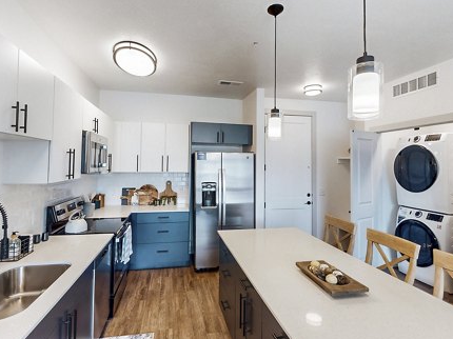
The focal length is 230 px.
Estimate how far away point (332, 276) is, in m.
1.10
